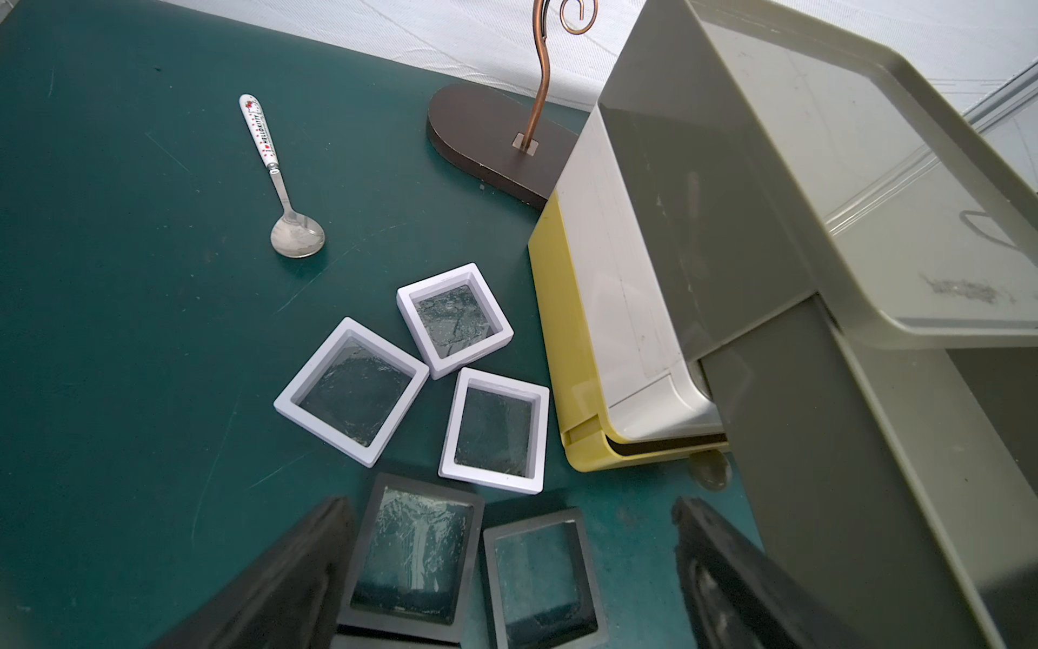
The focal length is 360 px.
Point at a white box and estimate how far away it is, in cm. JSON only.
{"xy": [351, 332], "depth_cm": 25.4}
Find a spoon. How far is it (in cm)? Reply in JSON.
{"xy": [297, 235], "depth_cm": 27.3}
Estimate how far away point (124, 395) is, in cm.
21.1
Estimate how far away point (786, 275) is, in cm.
12.6
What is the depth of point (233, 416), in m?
0.222
